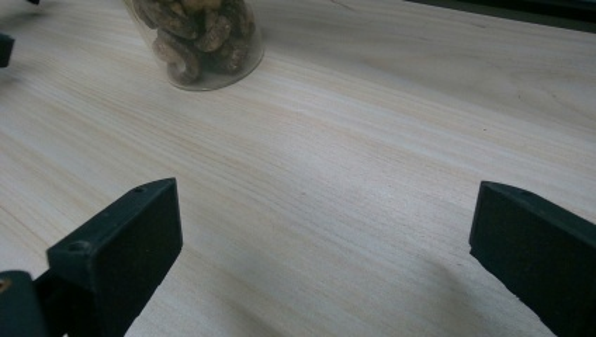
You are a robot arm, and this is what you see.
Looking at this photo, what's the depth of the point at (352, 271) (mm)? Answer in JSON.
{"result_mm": 108}
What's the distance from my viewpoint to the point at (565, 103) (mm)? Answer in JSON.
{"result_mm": 144}
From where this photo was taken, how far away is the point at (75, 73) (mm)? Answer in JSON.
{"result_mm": 201}
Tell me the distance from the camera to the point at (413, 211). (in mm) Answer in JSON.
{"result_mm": 119}
